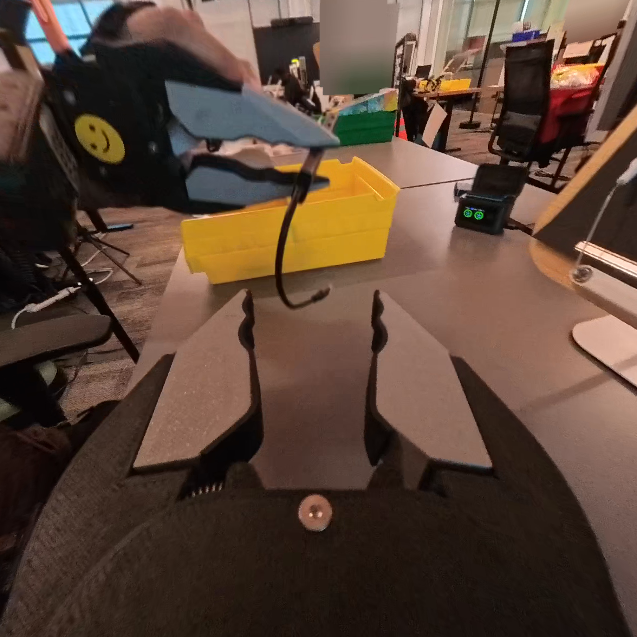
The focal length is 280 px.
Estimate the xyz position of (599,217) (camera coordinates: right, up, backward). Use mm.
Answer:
(210, 76, -216)

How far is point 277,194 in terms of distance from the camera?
0.201 m

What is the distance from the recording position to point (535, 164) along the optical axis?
8.371ft

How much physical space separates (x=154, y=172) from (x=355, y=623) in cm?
22.8

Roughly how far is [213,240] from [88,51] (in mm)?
220

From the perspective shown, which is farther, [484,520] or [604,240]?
[604,240]

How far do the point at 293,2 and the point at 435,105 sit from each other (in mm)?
3600

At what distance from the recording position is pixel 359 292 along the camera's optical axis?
1.246 ft

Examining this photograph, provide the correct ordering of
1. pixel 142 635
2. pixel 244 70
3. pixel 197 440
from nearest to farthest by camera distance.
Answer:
pixel 142 635, pixel 197 440, pixel 244 70

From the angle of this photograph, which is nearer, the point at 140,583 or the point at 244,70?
the point at 140,583

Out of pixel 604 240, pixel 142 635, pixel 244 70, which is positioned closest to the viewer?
pixel 142 635

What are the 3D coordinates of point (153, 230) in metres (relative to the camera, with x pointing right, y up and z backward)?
(-1.590, 0.846, -2.678)

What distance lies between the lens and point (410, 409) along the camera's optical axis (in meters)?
0.074

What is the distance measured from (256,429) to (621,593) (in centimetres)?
22.8

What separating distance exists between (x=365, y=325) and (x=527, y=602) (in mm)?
290

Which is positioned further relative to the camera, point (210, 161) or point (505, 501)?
point (210, 161)

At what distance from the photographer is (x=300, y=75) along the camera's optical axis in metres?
4.088

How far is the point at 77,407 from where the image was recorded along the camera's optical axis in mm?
1169

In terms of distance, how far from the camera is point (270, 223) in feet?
1.185

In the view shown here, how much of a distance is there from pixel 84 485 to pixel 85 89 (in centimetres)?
19.5

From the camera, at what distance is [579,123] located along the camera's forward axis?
6.239 feet

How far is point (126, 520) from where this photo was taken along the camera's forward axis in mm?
51

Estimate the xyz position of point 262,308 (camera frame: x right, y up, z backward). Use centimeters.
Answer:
(-7.3, 1.4, -36.7)
